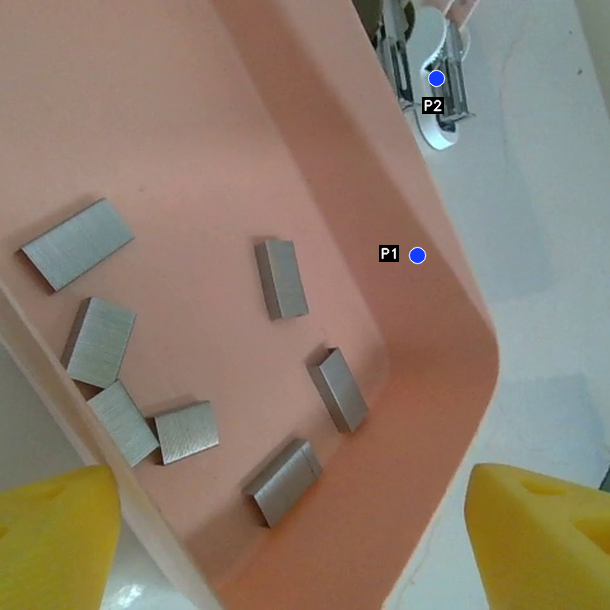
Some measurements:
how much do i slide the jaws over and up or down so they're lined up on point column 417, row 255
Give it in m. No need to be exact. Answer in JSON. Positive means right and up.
{"right_m": 0.04, "up_m": 0.01}
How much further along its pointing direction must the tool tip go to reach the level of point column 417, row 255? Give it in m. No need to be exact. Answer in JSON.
{"value_m": 0.10}
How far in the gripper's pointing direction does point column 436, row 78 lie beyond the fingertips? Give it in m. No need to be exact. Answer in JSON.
{"value_m": 0.20}
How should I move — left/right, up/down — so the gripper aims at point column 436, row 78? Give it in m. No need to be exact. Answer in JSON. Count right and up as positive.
{"right_m": 0.07, "up_m": 0.07}
